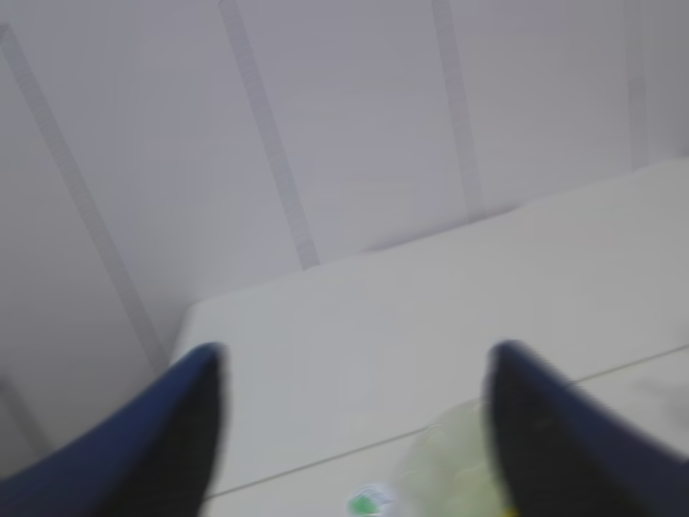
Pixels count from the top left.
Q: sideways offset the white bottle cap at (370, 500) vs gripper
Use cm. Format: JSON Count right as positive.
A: {"right_cm": 1.4}
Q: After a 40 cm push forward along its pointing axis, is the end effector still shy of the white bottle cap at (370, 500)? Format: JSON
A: {"result": false}
